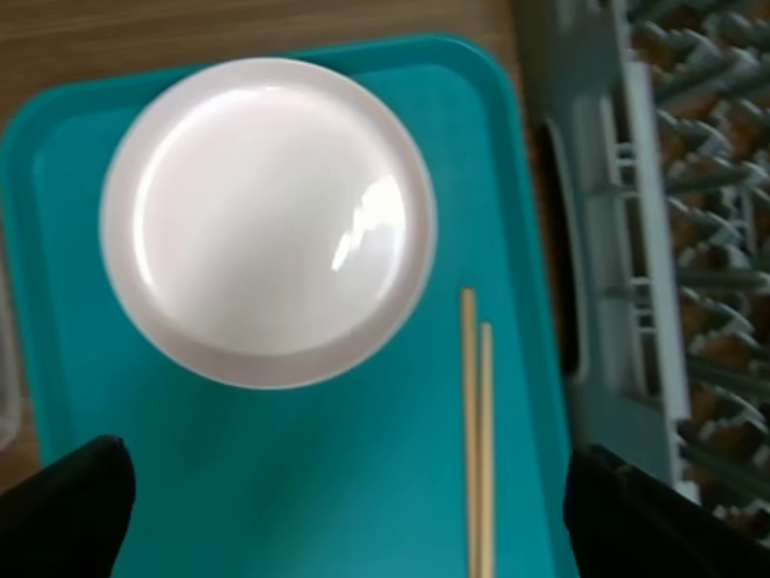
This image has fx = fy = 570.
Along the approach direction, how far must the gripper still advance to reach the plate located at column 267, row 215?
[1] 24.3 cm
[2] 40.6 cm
1
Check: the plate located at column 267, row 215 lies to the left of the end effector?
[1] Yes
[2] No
1
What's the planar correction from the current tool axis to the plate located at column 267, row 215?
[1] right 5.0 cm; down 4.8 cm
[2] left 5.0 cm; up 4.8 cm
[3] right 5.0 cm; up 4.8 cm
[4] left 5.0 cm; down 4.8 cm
4
